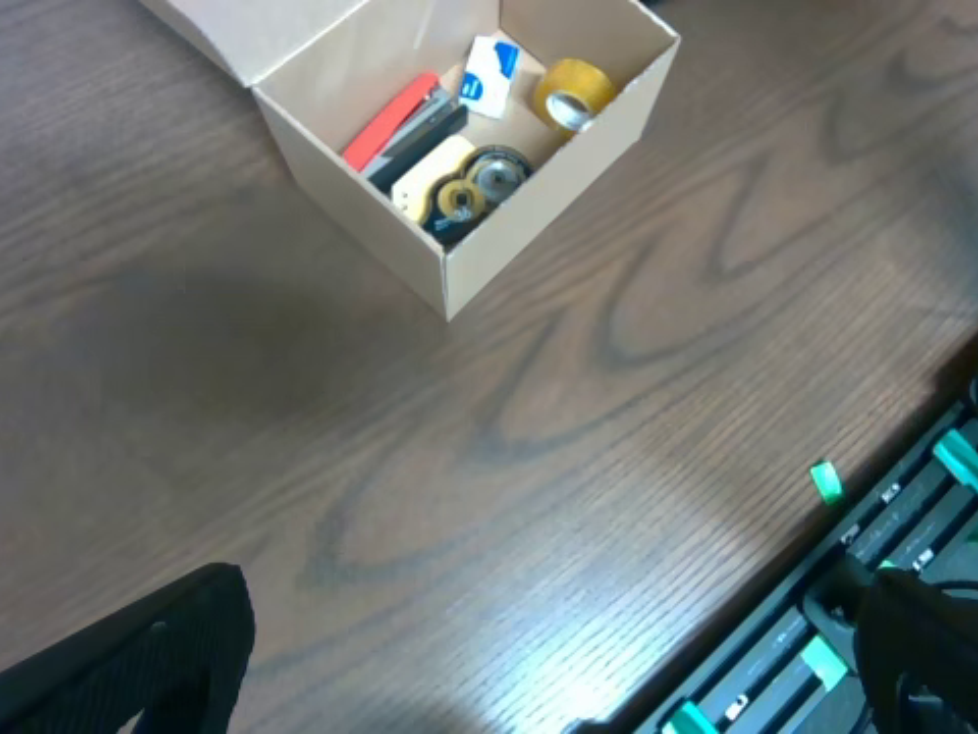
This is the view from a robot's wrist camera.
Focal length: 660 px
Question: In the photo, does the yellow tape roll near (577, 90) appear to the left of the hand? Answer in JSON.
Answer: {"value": false}

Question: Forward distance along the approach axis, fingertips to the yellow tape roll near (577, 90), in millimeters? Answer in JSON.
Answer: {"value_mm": 373}

